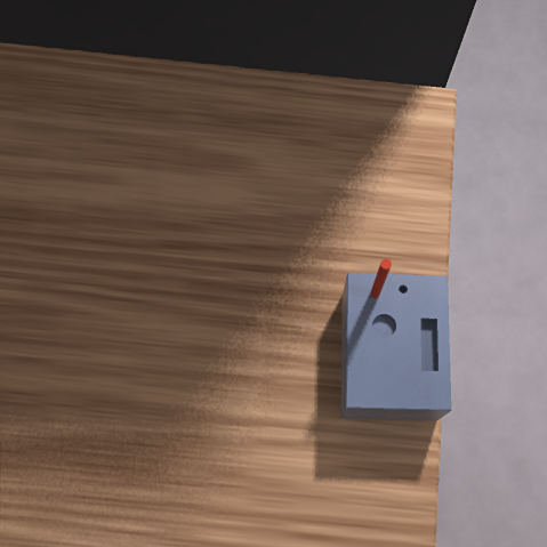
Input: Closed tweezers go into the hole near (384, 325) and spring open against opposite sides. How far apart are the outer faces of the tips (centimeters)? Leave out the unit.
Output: 1.3
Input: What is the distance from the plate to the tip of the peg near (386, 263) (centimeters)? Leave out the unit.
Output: 4.7
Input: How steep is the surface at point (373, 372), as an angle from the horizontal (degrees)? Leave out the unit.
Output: 0
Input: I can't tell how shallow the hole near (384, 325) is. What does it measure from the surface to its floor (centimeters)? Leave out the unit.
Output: 0.5
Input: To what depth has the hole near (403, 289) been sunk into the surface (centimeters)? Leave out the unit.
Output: 0.5
